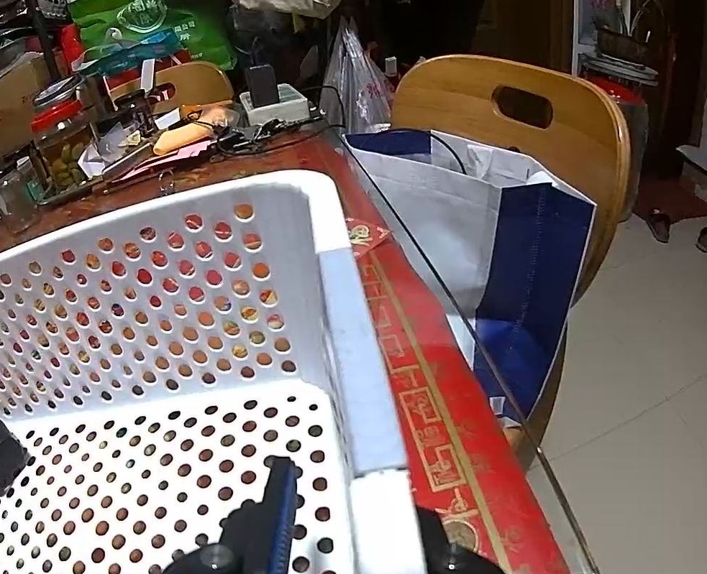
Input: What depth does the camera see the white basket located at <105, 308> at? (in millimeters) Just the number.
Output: 206
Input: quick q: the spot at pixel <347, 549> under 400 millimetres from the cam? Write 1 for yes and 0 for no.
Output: 1
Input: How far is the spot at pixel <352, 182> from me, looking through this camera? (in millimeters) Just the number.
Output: 484
